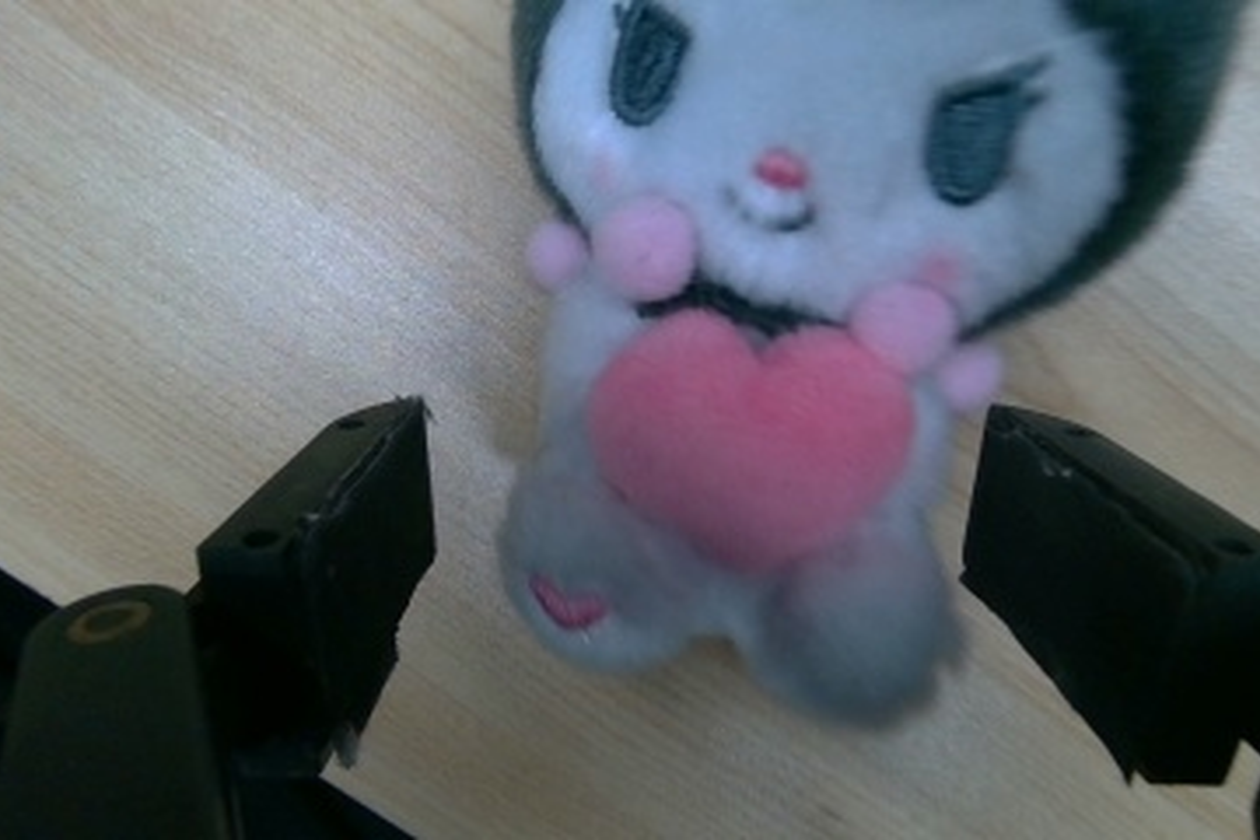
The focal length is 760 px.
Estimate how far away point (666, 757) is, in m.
0.136
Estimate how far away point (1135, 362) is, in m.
0.114
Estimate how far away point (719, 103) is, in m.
0.091
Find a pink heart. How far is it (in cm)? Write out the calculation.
Pixel: (750, 432)
Edges: (683, 533), (806, 329)
Size in pixels = sqrt((806 - 683)**2 + (533 - 329)**2) = 238 px
Actual size ~ 3.0 cm
Distance from the camera = focal length * actual size / size in pixels = 760 * 3.0 / 238 = 9.6 cm
